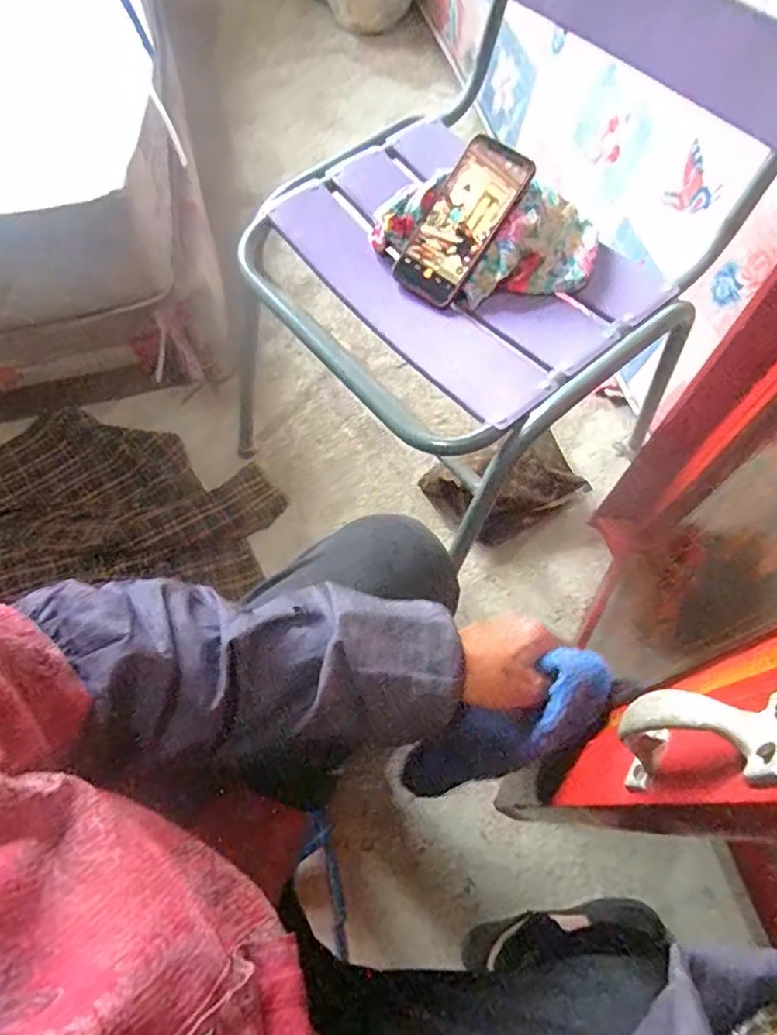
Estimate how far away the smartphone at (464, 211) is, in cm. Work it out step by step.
Edge pixels: (509, 147), (416, 295)
Real size parallel to the image plane ≈ 18.2 cm
Apparent size = √((509 − 416)² + (295 − 147)²) = 175 px
Focal length ≈ 610 px
Distance from the camera = focal length × real size / apparent size = 610 × 18.2 / 175 = 63.4 cm
